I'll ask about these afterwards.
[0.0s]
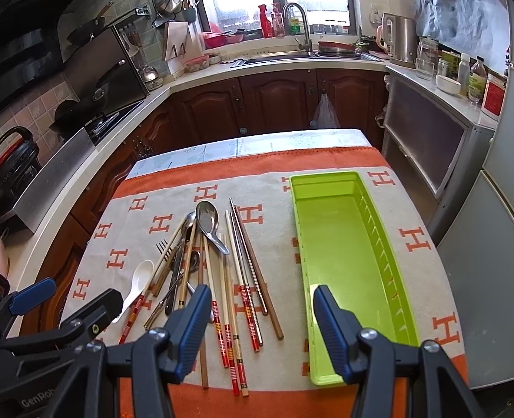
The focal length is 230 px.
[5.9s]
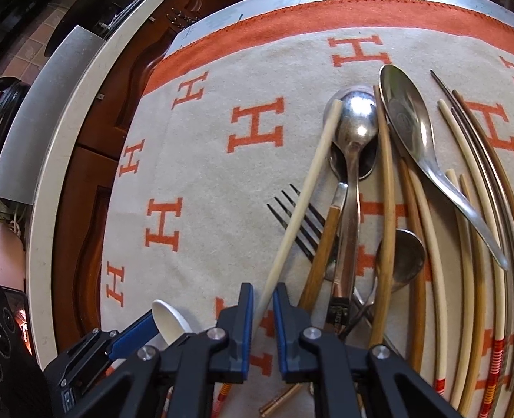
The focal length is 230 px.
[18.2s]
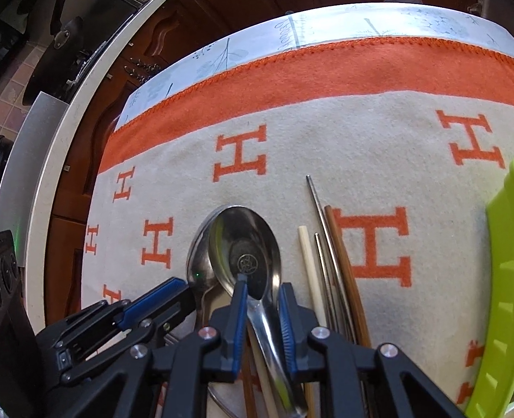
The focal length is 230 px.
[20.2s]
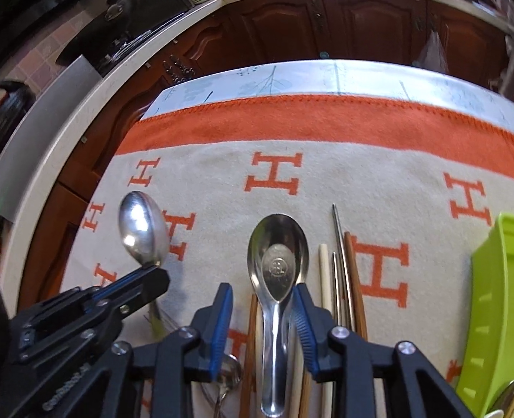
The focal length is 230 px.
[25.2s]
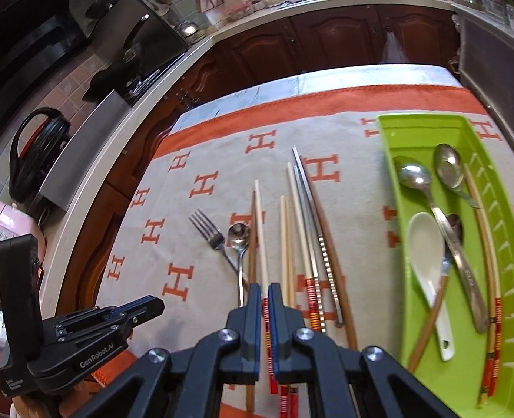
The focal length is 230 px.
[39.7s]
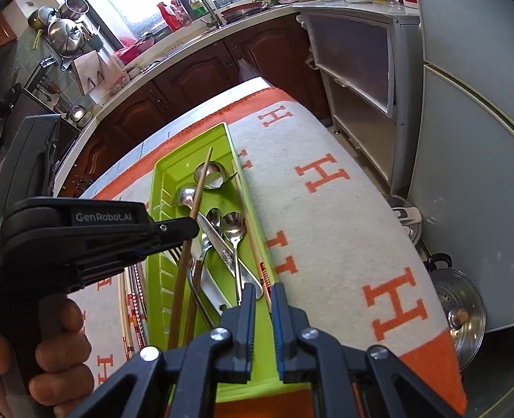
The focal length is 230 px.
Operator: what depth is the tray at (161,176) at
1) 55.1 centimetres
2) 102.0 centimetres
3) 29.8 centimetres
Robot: 3) 29.8 centimetres
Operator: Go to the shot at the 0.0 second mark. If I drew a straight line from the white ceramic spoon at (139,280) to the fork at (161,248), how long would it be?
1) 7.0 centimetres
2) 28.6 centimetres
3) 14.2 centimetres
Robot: 1) 7.0 centimetres
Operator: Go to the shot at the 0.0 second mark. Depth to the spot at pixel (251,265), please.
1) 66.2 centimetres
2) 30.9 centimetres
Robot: 2) 30.9 centimetres
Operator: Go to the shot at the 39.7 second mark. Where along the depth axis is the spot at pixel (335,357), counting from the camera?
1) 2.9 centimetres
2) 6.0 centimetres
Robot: 2) 6.0 centimetres
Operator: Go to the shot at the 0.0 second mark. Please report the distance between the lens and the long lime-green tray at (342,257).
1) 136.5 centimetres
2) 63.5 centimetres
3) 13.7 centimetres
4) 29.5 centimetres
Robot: 4) 29.5 centimetres
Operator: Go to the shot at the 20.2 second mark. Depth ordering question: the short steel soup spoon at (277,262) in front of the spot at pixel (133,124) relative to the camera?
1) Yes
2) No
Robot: 1) Yes
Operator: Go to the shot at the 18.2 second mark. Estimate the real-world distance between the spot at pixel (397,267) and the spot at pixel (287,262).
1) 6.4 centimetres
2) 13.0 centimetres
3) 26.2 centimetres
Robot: 1) 6.4 centimetres
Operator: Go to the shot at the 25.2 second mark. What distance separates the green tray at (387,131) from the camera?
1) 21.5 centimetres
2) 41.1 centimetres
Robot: 1) 21.5 centimetres
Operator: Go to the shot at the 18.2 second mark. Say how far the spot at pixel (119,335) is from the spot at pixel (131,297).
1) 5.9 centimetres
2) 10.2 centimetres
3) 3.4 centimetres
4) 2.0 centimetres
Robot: 1) 5.9 centimetres
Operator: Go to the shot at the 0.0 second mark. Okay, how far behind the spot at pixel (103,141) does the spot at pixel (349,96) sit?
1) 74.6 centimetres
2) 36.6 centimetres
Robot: 2) 36.6 centimetres
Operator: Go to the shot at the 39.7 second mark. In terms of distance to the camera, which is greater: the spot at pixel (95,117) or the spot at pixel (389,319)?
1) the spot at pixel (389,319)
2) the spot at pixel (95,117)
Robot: 2) the spot at pixel (95,117)
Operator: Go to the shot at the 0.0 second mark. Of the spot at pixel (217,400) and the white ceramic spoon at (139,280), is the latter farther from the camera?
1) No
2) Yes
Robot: 2) Yes
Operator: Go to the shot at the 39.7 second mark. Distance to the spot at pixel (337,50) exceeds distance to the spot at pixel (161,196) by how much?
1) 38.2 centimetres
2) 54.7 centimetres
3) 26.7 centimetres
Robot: 1) 38.2 centimetres
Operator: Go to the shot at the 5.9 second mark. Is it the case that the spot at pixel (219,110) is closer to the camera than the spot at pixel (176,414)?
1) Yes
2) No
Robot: 2) No
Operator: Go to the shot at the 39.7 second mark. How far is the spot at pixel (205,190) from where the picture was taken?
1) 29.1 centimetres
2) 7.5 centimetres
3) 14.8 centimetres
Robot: 1) 29.1 centimetres
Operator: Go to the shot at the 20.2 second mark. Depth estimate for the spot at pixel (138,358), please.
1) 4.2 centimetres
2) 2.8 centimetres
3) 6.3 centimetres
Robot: 3) 6.3 centimetres
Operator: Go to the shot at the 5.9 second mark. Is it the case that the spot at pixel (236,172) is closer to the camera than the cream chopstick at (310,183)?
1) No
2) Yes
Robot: 1) No
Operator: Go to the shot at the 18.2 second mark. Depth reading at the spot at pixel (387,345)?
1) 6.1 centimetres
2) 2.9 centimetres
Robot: 1) 6.1 centimetres
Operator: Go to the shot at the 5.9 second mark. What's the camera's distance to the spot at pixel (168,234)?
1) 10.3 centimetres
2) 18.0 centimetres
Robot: 2) 18.0 centimetres
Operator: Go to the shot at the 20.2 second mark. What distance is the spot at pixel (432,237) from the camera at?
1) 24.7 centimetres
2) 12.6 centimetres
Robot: 2) 12.6 centimetres
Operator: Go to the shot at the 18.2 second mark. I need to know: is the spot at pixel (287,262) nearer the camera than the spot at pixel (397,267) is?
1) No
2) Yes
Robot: 1) No
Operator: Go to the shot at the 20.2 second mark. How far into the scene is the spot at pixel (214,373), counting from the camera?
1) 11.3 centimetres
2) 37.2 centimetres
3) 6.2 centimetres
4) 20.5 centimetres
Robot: 3) 6.2 centimetres
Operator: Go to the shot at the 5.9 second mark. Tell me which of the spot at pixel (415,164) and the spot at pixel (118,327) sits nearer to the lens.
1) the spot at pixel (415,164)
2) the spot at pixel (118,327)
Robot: 1) the spot at pixel (415,164)
